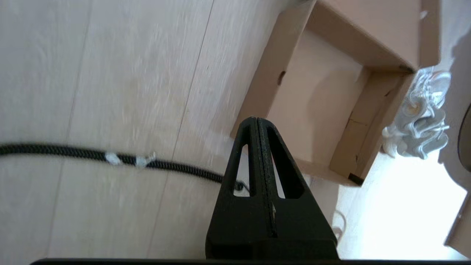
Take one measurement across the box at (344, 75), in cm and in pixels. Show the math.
Real size ≈ 34.1 cm
Edges: (267, 43), (402, 99)
Size in pixels = √((402 - 267)² + (99 - 43)²) = 146 px
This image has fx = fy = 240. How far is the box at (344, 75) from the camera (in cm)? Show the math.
Distance from the camera = focal length · real size / size in pixels = 240 · 34.1 / 146 = 56.1 cm
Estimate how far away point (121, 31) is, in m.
0.459
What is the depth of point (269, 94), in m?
0.472
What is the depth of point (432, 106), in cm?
64.3
